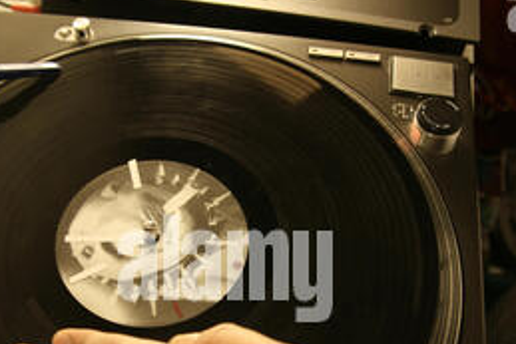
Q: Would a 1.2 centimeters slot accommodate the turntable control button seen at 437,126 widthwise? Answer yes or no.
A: No.
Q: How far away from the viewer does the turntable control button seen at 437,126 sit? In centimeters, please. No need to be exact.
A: 43
